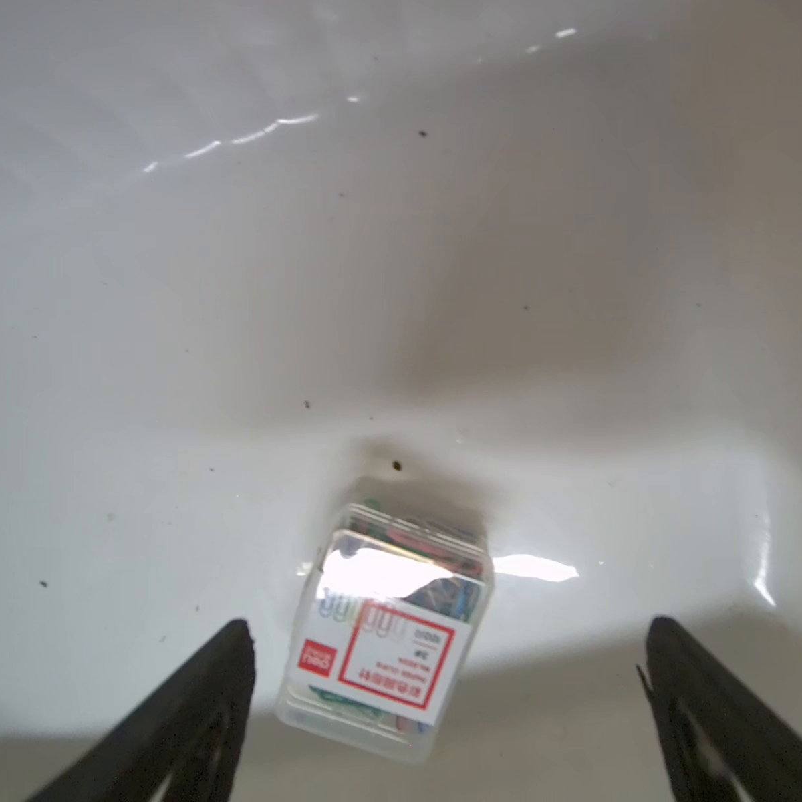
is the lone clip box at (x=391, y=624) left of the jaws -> yes
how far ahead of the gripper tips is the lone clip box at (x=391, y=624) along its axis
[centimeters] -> about 3.0 centimeters
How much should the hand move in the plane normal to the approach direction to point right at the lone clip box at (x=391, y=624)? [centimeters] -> left: 1.6 centimeters and down: 3.2 centimeters
